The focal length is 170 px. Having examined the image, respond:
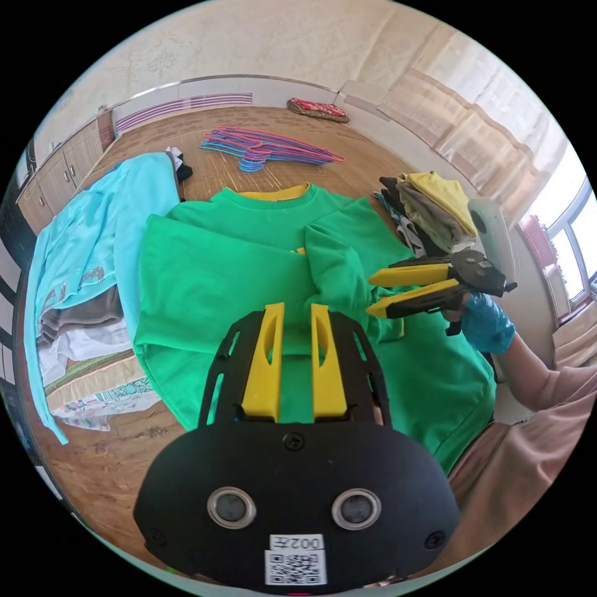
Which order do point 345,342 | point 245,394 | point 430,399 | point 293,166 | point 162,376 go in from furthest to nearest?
1. point 293,166
2. point 430,399
3. point 162,376
4. point 345,342
5. point 245,394

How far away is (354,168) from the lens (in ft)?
1.94

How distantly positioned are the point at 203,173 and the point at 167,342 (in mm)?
459

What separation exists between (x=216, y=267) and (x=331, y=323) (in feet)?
0.63

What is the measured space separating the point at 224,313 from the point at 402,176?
60.2 centimetres

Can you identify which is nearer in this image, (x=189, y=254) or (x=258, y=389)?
(x=258, y=389)

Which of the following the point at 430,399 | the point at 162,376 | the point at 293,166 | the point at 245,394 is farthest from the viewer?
the point at 293,166

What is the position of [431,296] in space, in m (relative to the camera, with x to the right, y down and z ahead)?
(0.110, -0.006, 0.125)

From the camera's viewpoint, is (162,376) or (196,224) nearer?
(162,376)

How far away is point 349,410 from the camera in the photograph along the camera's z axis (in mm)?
61

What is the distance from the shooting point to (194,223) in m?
0.25

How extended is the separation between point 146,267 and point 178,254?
0.169 feet

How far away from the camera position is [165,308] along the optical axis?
17.3cm

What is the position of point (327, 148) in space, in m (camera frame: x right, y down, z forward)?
(0.123, -0.747, 0.639)

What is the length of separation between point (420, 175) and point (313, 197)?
0.30 metres

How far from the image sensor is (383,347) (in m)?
0.28

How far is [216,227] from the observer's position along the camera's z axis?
0.27 meters

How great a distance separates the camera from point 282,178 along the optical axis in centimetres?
40.8

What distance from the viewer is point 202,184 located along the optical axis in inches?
13.07

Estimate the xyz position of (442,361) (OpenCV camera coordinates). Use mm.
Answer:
(243, 99, 235)

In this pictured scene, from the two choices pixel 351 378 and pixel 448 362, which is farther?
pixel 448 362

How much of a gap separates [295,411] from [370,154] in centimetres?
126.6

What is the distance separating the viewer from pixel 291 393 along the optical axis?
0.662ft
